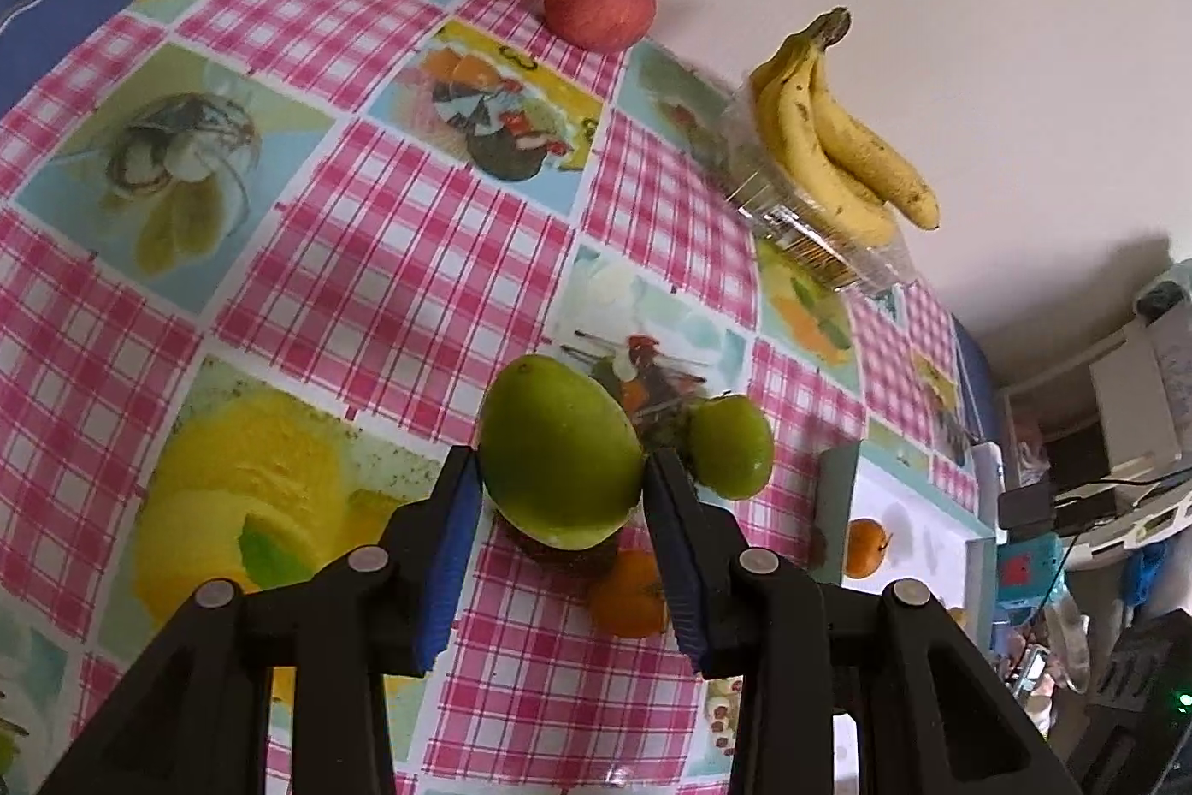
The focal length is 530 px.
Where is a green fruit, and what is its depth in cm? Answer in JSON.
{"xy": [558, 451], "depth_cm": 10.5}
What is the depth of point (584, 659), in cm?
17.7
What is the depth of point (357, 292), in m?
0.195
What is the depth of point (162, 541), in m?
0.125
